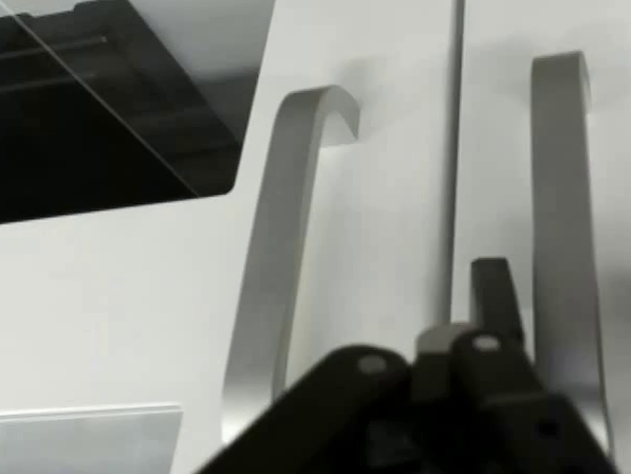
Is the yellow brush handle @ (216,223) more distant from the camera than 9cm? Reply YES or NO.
No yellow brush handle in view, so I can't say.
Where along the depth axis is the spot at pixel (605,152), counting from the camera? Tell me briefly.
About 18.6cm from the camera.
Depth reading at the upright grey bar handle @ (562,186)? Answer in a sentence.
That's 15.9cm.
